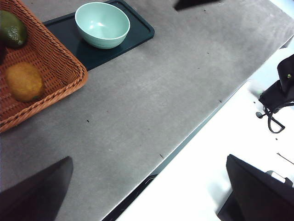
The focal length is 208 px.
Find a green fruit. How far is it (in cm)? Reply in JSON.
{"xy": [11, 28], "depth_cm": 39.1}
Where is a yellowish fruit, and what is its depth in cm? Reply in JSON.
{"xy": [24, 82], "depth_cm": 35.0}
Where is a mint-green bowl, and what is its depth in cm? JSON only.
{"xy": [102, 24], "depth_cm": 52.4}
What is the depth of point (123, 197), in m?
0.355
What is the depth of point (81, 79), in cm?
37.2
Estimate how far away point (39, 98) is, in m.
0.391
